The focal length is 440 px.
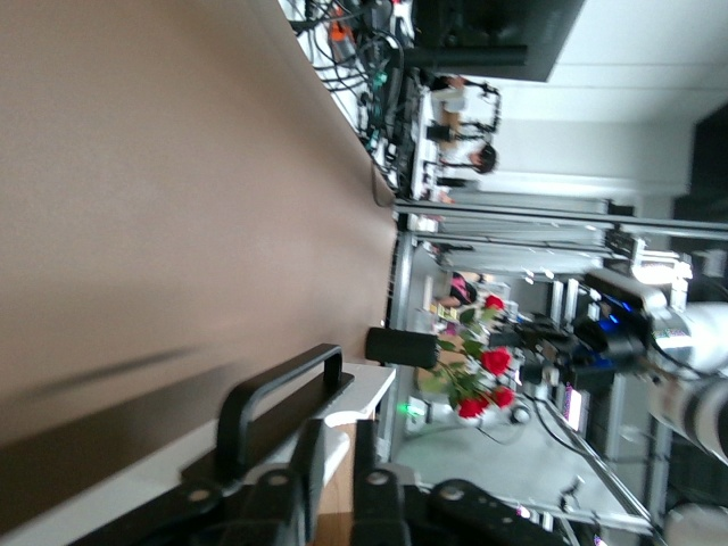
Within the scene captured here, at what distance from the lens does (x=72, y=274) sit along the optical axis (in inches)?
11.03

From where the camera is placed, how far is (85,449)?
0.306 metres

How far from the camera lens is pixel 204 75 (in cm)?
39.2

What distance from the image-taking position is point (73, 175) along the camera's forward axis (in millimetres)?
274

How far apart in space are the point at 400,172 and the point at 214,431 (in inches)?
50.88

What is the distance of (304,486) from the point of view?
4.89 inches

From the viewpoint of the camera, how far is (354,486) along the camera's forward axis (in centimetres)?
11.5

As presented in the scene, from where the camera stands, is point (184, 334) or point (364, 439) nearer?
point (364, 439)

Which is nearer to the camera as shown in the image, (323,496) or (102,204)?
(102,204)

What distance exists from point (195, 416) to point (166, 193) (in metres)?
0.221

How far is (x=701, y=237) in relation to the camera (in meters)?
1.268

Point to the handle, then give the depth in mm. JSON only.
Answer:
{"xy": [270, 377], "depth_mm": 241}

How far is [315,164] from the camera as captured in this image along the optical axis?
694mm

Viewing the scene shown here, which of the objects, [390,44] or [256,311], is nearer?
[256,311]

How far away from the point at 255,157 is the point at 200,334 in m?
0.208

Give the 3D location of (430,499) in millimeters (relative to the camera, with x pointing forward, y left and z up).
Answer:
(111, -16, -56)

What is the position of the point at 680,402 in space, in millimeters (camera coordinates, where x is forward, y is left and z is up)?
(501, -359, -142)

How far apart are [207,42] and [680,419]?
63.4cm
